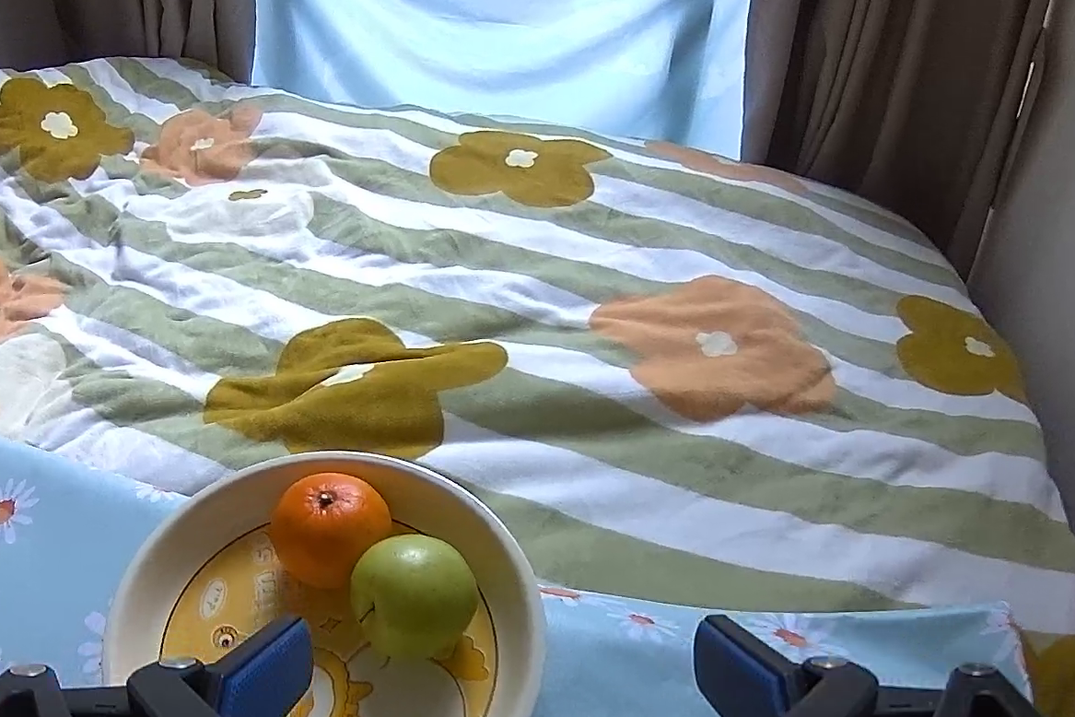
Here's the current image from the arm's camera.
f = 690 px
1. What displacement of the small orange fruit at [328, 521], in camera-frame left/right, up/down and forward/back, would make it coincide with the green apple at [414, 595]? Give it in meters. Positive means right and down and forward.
(0.042, 0.029, -0.024)
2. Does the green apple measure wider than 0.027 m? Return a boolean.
true
